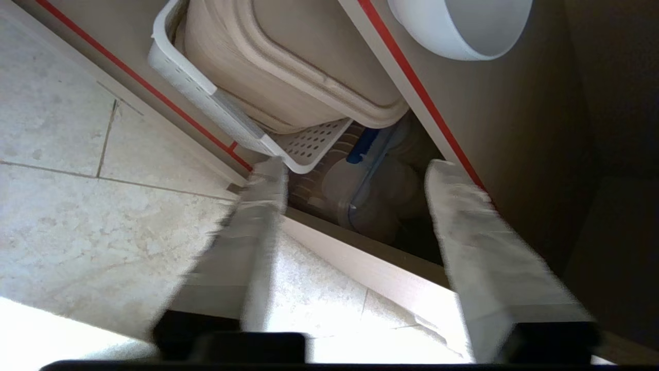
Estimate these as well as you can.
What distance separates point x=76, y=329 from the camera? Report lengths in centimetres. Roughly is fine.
57 cm
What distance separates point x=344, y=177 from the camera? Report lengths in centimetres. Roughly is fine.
54 cm
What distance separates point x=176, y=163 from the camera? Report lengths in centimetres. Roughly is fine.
62 cm
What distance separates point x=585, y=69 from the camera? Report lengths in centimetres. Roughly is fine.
44 cm
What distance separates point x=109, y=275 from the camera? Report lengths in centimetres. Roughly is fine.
58 cm
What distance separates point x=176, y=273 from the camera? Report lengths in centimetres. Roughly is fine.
65 cm
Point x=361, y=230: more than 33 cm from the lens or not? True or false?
true
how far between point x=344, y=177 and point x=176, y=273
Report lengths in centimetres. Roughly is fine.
39 cm
